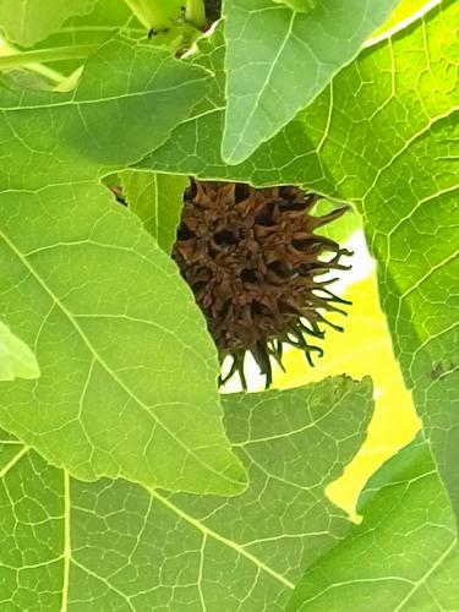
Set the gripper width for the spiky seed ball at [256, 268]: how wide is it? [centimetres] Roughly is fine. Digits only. 3
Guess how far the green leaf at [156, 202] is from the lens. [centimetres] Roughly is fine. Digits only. 26
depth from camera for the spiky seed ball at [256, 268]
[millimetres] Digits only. 294
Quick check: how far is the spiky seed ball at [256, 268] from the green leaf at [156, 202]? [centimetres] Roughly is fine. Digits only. 4
